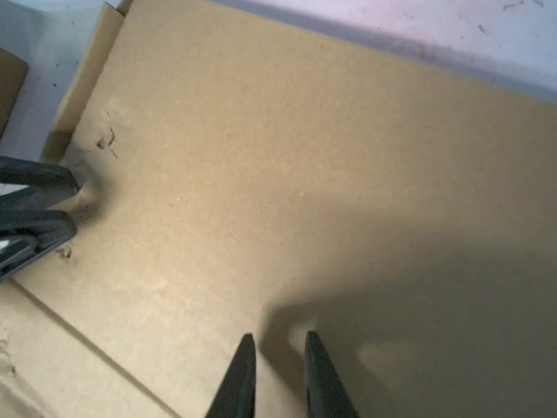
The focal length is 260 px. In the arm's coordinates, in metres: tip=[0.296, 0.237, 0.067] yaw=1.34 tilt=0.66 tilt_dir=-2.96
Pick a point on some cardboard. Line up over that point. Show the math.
Cardboard: pixel (345, 191)
Going straight down, the gripper lands at: (277, 342)
Gap right in the picture ≈ 0.028 m
Gap up in the picture ≈ 0.053 m
Picture right, in the arm's axes = (cos(yaw), sin(yaw)) = (cos(1.34), sin(1.34)) = (0.229, 0.973)
Picture up, in the arm's axes = (-sin(yaw), cos(yaw)) = (-0.973, 0.229)
Move = gap right * picture right + gap up * picture up = 0.028 * (0.229, 0.973) + 0.053 * (-0.973, 0.229) = (-0.045, 0.039) m
Goal = tip + move = (0.296, 0.237) + (-0.045, 0.039) = (0.251, 0.276) m
Length of the move = sqrt((-0.045)^2 + 0.039^2) = 0.060 m
Already lined up (within 0.02 m)? 0.060 >= 0.02, so no
